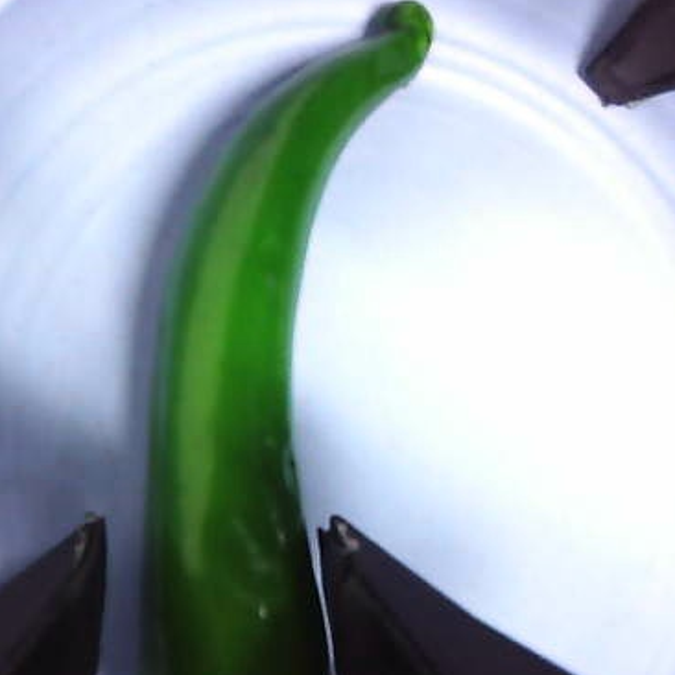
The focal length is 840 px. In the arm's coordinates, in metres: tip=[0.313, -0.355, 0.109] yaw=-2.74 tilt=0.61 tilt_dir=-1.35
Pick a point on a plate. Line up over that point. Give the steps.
Plate: at (544, 362)
Spot straight below the gripper: (216, 546)
Offset right in the image ≈ 0.076 m
Offset up in the image ≈ 0.041 m
Image right, in the arm's axes = (cos(yaw), sin(yaw)) = (cos(-2.74), sin(-2.74)) = (-0.920, -0.391)
Image up, in the arm's axes = (-sin(yaw), cos(yaw)) = (0.391, -0.920)
Move = offset right * image right + offset up * image up = 0.076 * (-0.920, -0.391) + 0.041 * (0.391, -0.920) = (-0.054, -0.067) m
New position = tip + move = (0.313, -0.355) + (-0.054, -0.067) = (0.259, -0.422) m
Distance to move = sqrt((-0.054)^2 + (-0.067)^2) = 0.086 m
Lined up to begin with (within 0.02 m)? 0.086 >= 0.02, so no
